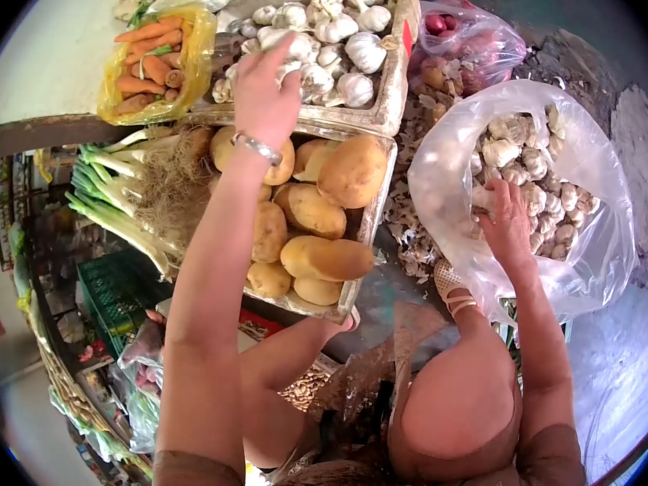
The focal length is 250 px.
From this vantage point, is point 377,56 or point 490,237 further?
point 490,237

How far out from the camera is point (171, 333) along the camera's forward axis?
0.677 feet

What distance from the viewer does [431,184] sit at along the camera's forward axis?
0.370 m

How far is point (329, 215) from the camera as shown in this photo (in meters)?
0.358

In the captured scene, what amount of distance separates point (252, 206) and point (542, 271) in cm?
47.2

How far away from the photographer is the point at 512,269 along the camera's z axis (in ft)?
0.933

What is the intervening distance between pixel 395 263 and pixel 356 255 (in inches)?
12.25

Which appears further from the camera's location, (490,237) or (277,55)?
(490,237)

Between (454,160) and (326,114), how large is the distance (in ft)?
0.682

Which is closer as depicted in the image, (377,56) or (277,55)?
(277,55)

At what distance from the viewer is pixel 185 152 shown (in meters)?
0.354

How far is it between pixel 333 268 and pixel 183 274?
19.2cm

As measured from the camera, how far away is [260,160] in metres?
0.220

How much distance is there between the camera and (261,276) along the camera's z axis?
41.1 cm

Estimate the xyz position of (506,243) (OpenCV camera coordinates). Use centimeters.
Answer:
(26.7, 0.1, 29.4)

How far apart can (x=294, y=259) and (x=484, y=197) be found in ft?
1.044

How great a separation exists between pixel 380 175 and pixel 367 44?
0.187 m

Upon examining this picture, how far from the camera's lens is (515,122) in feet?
0.846

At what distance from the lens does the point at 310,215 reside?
0.365 m

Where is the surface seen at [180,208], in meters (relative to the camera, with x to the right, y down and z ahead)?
(-0.263, -0.062, 0.399)

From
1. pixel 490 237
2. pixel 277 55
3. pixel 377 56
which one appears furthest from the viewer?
pixel 490 237

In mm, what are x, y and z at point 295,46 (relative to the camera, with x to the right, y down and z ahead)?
(-36, -236, 229)

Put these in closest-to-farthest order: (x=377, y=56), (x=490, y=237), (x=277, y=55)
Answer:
(x=277, y=55), (x=377, y=56), (x=490, y=237)
